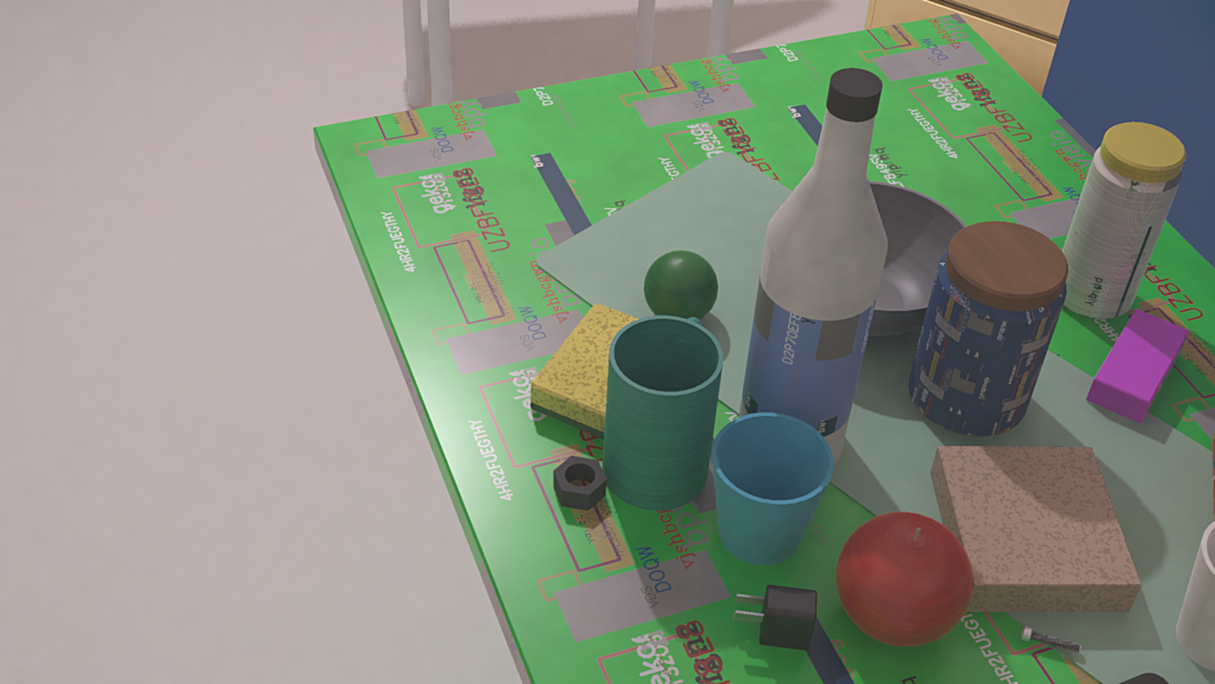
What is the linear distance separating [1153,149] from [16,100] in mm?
1892

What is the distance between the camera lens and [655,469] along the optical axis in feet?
3.18

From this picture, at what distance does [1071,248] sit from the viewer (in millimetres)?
1133

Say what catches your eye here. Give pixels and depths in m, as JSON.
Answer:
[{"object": "bolt", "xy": [1048, 640], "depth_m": 0.924}, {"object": "nut", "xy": [580, 472], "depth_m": 1.010}]

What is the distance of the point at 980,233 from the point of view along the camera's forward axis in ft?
3.31

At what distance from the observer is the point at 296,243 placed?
7.028 feet

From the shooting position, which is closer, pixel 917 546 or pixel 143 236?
pixel 917 546

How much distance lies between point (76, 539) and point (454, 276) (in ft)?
2.68

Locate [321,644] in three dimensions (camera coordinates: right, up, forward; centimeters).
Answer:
(-32.1, -33.9, 164.6)

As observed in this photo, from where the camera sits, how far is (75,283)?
6.759ft

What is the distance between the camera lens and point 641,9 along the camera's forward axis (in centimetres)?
237.6

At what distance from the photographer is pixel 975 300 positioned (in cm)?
97.9

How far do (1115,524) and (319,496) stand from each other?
42.68 inches

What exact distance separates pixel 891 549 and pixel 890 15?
4.206 feet

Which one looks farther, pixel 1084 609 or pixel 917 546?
pixel 1084 609

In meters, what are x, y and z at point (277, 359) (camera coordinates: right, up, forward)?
(-0.443, -0.024, 1.968)

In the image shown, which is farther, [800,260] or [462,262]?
[462,262]

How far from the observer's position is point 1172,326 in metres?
1.12
